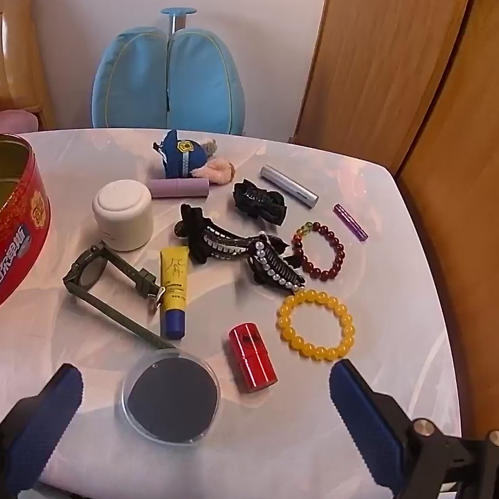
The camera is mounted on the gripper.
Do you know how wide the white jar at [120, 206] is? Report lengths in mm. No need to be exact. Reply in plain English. Width-wise, the white jar at [120, 206] comes in at 55 mm.
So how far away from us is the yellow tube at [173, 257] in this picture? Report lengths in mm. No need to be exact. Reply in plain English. Looking through the camera, the yellow tube at [173, 257] is about 298 mm away.
